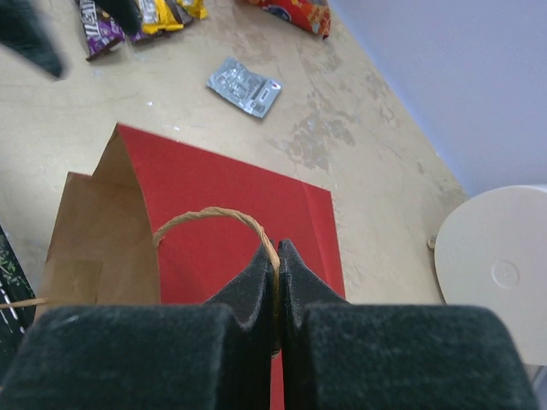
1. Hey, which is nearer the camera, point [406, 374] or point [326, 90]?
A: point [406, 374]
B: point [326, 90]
A
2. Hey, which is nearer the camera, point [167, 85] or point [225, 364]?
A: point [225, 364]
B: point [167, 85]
A
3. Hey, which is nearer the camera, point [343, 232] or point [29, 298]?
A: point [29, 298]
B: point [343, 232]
A
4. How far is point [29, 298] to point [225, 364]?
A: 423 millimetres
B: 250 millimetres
A
